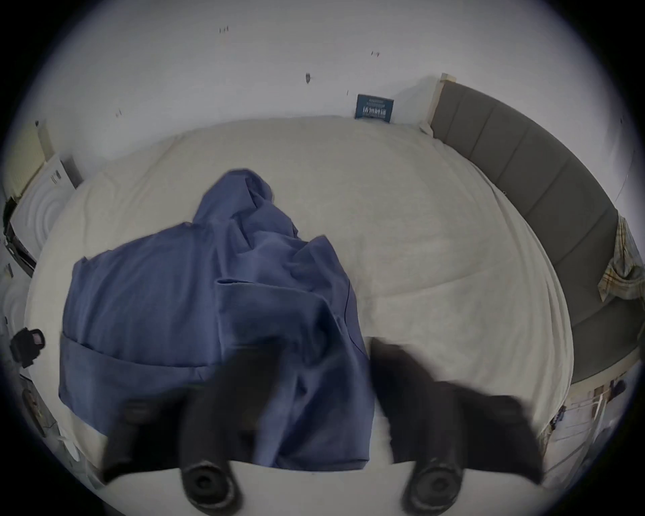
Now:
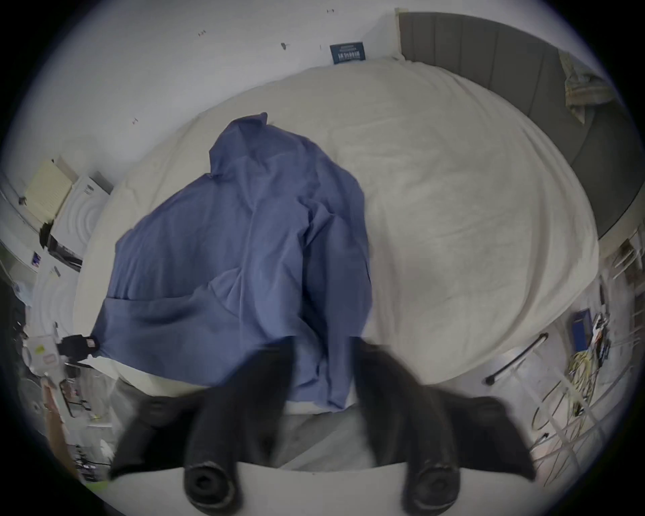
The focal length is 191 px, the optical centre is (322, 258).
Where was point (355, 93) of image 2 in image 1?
[397, 203]
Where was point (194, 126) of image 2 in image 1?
[172, 153]
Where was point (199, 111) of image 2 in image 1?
[187, 126]
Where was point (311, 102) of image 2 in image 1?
[337, 201]
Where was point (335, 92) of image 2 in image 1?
[369, 189]
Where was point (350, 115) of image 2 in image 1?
[396, 266]
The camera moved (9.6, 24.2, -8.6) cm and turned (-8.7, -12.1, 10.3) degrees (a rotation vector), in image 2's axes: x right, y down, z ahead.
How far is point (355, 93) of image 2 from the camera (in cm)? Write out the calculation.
Match in image 1: (397, 203)
Lens distortion: too large to triangulate
Estimated depth: about 36.0 cm
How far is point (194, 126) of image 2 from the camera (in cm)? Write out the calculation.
Match in image 1: (172, 153)
Lens distortion: too large to triangulate
Estimated depth: about 58.4 cm
